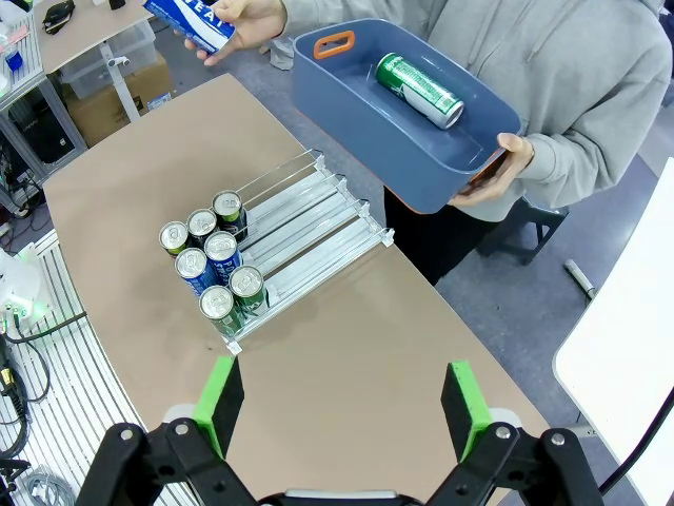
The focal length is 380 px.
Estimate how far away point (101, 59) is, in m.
1.422
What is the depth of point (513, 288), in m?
1.761
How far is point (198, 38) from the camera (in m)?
0.422
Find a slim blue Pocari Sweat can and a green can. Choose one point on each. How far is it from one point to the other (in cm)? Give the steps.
Slim blue Pocari Sweat can: pixel (193, 18), depth ≈ 40.1 cm
Green can: pixel (246, 281), depth ≈ 55.6 cm
Offset in the image plane ≈ 35.4 cm
Depth offset = 55.6 - 40.1 = 15.5 cm
Straight-line distance = sqrt(offset in the image plane^2 + depth offset^2) = sqrt(35.4^2 + 15.5^2) = 38.6 cm
